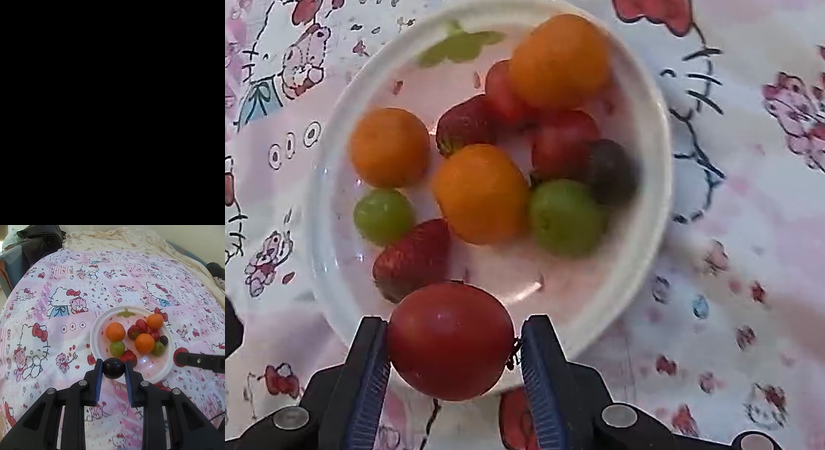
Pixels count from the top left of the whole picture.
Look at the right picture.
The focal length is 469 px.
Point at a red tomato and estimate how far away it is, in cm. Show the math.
Position in the image: (451, 338)
Edge pixels: (393, 312), (505, 368)
Size in the image = √((505 − 393)² + (368 − 312)²) = 125 px
Actual size ≈ 3.2 cm
Distance from the camera = focal length × actual size ÷ size in the image = 469 × 3.2 ÷ 125 = 12.0 cm
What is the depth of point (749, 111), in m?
0.163
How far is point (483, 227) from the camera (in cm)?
19.8
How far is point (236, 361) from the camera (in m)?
0.276
